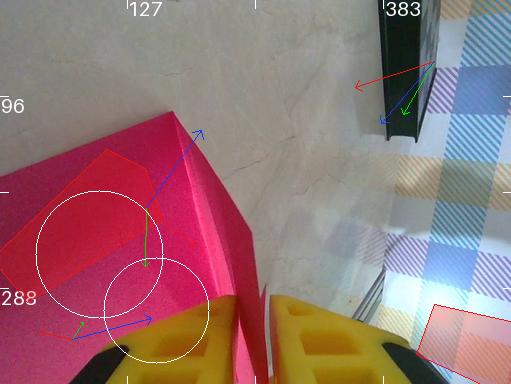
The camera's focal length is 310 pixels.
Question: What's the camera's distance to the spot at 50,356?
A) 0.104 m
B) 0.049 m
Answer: A)

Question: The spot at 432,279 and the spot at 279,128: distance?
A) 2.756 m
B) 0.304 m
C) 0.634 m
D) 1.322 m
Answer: C)

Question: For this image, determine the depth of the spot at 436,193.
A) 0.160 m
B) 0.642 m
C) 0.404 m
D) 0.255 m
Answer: B)

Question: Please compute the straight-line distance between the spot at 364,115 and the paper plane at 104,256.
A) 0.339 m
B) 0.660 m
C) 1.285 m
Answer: A)

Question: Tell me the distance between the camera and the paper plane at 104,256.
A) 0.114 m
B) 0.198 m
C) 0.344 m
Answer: A)

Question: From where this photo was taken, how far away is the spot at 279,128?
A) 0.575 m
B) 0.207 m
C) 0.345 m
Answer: B)

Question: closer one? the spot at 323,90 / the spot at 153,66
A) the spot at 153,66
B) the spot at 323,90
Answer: A)

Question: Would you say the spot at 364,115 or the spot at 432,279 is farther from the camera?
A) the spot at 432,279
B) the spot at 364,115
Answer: A)

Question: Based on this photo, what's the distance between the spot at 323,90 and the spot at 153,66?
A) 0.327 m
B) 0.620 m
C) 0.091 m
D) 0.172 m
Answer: D)

